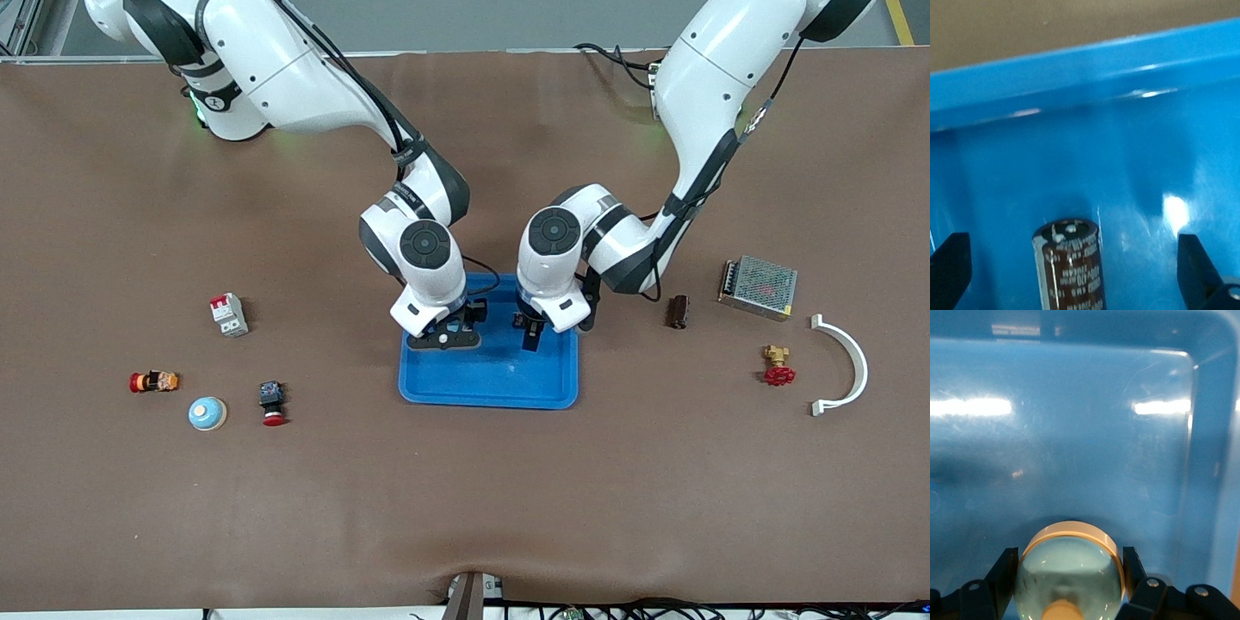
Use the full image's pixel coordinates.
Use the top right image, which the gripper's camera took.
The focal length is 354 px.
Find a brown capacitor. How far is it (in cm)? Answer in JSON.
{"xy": [1071, 280], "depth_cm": 14.8}
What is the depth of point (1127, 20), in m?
0.164
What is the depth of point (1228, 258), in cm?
17.7
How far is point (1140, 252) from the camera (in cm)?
17.6
